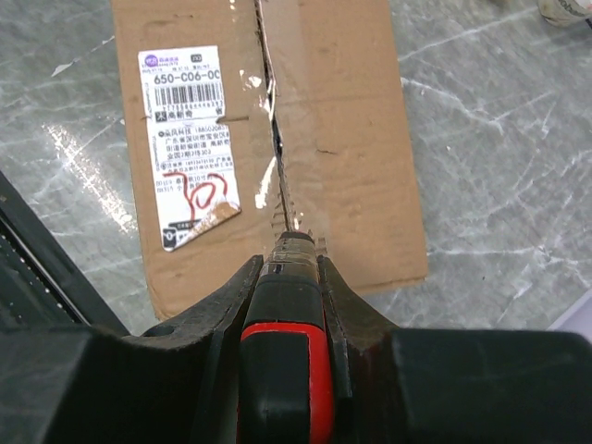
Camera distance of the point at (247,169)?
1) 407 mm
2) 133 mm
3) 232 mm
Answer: 3
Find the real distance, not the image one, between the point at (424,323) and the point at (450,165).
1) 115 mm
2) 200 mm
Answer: 2
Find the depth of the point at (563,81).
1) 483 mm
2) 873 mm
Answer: 1
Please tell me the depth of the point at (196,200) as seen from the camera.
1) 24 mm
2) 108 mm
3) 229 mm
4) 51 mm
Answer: 3
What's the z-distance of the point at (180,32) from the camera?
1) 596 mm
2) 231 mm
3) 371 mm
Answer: 2
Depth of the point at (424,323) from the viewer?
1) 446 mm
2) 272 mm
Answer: 1
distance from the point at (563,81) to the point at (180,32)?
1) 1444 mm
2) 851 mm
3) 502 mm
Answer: 3
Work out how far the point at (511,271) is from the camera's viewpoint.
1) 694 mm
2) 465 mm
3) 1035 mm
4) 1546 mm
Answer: 2
